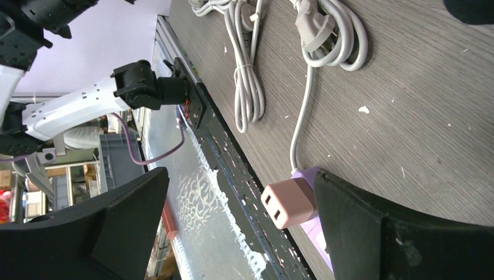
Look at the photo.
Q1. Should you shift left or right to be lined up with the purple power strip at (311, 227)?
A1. right

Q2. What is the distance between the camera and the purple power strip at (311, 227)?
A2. 26.4 centimetres

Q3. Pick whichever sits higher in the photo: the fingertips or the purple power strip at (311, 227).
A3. the fingertips

